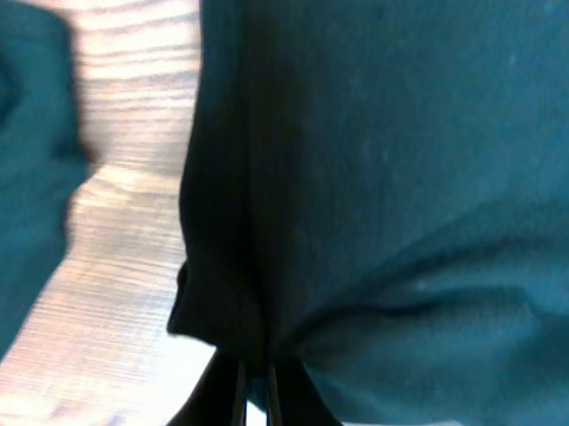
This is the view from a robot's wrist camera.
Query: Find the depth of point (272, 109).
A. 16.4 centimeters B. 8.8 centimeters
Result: A. 16.4 centimeters
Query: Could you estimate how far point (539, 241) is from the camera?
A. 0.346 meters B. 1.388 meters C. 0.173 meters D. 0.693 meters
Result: C. 0.173 meters
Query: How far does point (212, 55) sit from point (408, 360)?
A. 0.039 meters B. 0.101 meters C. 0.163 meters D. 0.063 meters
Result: C. 0.163 meters
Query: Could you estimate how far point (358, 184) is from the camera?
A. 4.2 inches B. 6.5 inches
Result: B. 6.5 inches
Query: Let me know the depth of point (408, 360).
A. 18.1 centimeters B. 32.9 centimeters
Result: A. 18.1 centimeters
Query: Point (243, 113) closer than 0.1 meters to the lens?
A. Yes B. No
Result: B. No
